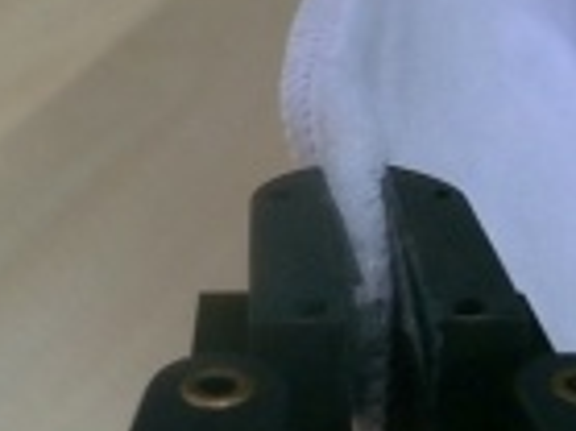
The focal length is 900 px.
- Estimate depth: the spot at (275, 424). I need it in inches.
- 2.6 in.
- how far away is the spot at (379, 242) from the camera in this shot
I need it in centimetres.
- 10.3 cm.
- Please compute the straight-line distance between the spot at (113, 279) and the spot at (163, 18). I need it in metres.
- 0.093 m.
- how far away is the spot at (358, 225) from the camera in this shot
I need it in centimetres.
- 10.5 cm.
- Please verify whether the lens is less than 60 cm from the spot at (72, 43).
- Yes.
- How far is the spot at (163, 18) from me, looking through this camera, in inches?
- 10.4 in.
